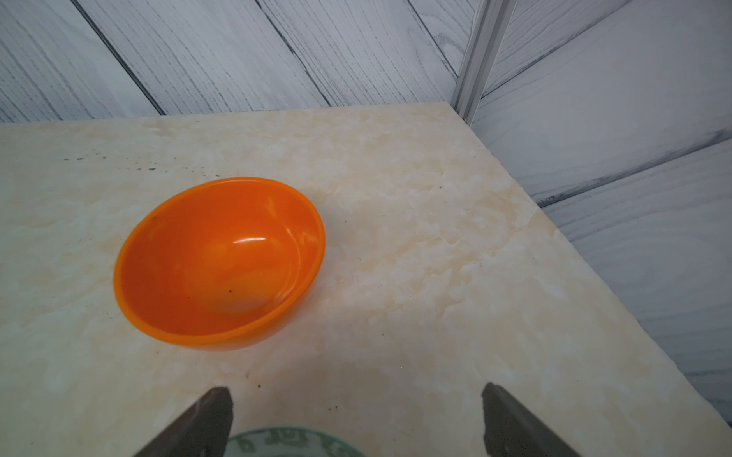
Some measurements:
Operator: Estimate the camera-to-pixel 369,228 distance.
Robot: approx. 22.3 cm
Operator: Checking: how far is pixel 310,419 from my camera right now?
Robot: approx. 13.5 cm
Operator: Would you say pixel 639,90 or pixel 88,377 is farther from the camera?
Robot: pixel 639,90
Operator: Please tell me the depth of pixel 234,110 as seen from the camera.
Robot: approx. 34.2 cm
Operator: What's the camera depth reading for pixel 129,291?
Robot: approx. 12.6 cm
